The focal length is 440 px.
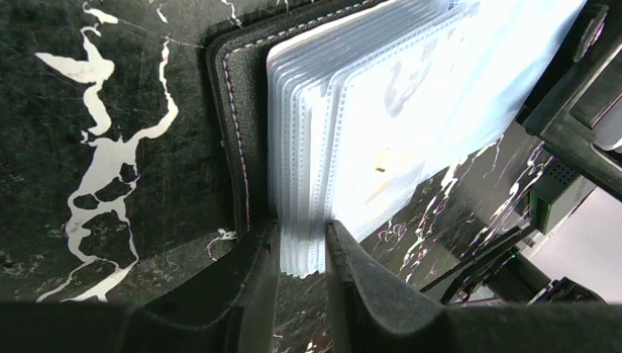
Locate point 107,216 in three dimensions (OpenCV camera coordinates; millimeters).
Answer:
(-52, 10, 111)

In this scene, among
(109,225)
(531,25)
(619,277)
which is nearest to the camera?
(109,225)

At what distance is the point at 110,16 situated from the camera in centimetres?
8.0

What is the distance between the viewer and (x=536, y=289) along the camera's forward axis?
0.529m

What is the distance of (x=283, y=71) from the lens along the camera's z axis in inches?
3.92

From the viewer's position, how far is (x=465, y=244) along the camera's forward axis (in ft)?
1.368

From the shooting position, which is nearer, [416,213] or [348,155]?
[348,155]

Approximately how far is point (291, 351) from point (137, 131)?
0.747ft

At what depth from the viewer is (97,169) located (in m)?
0.100

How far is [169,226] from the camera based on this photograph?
0.423ft

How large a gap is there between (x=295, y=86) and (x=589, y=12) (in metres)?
0.150

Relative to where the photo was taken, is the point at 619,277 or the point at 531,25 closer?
the point at 531,25

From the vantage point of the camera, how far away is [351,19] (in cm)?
11.2

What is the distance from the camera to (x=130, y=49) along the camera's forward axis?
0.284 feet

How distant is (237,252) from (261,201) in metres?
0.033

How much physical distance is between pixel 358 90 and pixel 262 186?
0.153ft

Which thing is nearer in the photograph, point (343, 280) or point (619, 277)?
point (343, 280)

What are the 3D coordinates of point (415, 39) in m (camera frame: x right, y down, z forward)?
(0.026, -0.034, 0.109)

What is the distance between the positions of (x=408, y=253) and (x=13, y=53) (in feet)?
0.897

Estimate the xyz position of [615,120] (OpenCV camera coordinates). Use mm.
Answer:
(139, -25, 199)

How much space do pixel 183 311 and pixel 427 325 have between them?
4.6 cm

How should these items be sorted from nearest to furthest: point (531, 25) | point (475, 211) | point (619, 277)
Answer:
1. point (531, 25)
2. point (475, 211)
3. point (619, 277)

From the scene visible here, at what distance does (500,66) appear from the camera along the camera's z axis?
0.155 m
